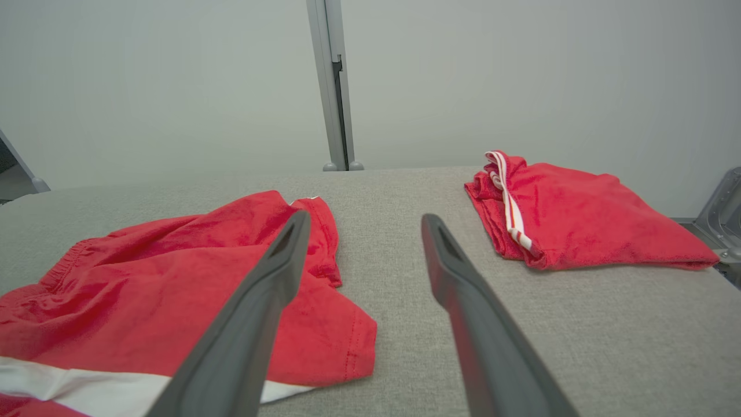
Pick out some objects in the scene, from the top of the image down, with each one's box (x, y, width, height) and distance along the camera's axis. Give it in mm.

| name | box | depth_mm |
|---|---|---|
| red cloth garment | [465, 151, 253, 119] | 287 |
| red cloth garment | [0, 191, 376, 226] | 192 |

